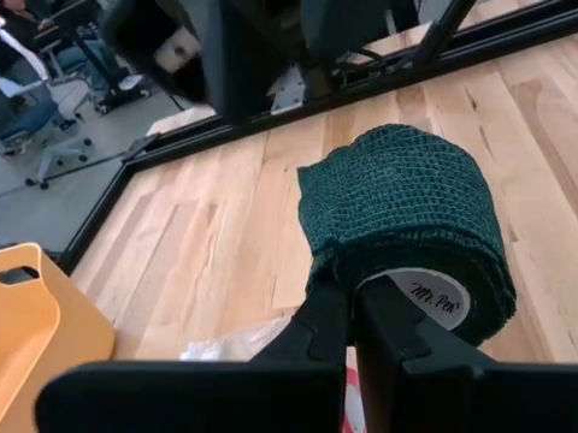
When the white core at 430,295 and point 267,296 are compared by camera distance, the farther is point 267,296.
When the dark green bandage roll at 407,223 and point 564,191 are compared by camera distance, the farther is point 564,191.
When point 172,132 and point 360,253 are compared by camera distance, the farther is point 172,132.
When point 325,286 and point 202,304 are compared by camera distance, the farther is point 202,304.
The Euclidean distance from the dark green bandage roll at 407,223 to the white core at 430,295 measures 2.3 cm.
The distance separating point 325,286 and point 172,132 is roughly 69.7 cm.
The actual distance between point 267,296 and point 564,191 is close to 27.8 cm.
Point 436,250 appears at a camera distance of 9.3 cm.
